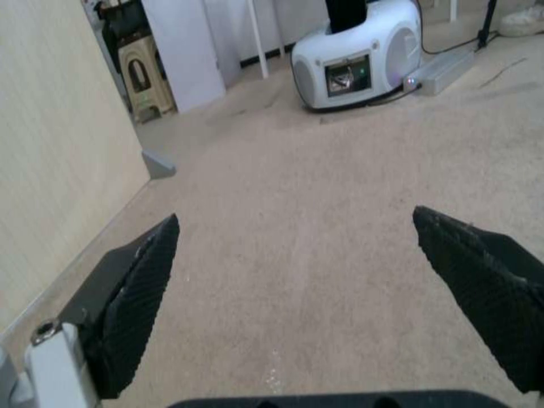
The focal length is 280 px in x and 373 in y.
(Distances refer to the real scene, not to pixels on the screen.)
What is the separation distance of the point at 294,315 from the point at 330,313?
0.07m

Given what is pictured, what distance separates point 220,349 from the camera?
20.18 inches

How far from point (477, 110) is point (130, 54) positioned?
229.1cm

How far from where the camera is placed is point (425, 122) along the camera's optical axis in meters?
0.85

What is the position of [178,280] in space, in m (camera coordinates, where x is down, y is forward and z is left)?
(0.140, 0.687, 0.230)

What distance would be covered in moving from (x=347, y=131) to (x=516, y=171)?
1.561 ft

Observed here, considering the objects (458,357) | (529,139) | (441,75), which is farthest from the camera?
(441,75)

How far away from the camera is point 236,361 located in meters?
0.48

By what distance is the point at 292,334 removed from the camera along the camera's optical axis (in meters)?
0.49

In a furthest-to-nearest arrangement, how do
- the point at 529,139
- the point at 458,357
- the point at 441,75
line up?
the point at 441,75 > the point at 529,139 > the point at 458,357

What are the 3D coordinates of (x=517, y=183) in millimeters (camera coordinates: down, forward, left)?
(-35, 581, -524)

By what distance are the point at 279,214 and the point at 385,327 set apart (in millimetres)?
373

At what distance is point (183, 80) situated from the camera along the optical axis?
199.4 cm

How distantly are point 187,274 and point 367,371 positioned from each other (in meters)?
0.46

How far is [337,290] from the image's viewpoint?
52.5cm

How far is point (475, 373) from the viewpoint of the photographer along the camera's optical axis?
1.190 ft

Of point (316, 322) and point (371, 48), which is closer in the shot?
point (316, 322)

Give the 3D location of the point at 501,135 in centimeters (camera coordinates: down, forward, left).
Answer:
(-13.7, 70.9, -60.0)

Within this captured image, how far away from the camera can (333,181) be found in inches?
30.84

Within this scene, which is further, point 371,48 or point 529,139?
point 371,48

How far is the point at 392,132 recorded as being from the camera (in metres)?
0.87

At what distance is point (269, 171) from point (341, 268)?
1.464ft
